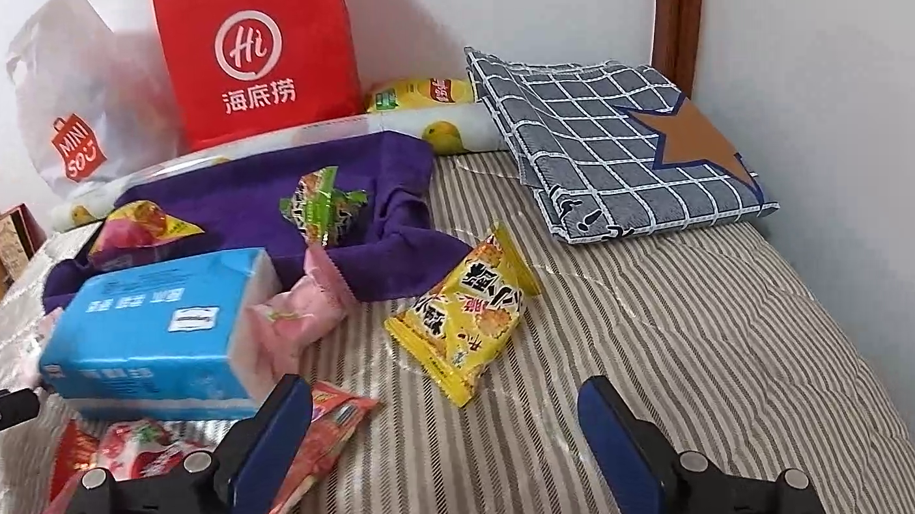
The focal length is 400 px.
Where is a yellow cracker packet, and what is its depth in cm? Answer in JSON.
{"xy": [456, 328], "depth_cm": 19.8}
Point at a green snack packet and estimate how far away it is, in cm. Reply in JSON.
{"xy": [322, 211], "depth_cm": 26.8}
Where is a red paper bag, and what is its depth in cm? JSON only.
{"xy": [254, 28], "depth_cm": 34.6}
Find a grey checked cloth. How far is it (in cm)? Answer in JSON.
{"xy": [587, 161], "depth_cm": 32.7}
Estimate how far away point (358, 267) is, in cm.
23.8
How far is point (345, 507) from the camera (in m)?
0.15
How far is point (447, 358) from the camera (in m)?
0.20
